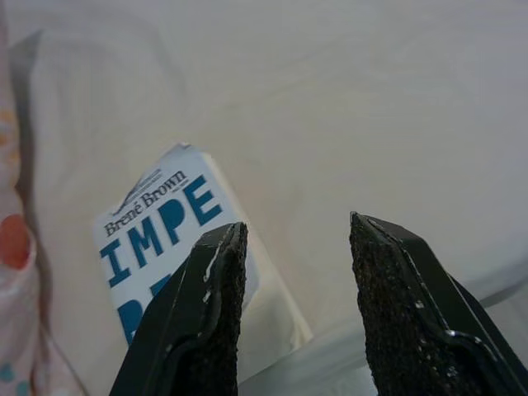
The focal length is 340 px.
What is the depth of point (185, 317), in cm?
6.6
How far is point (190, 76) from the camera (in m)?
0.38
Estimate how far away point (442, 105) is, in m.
0.32
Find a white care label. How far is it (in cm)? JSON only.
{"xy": [147, 234], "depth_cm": 29.9}
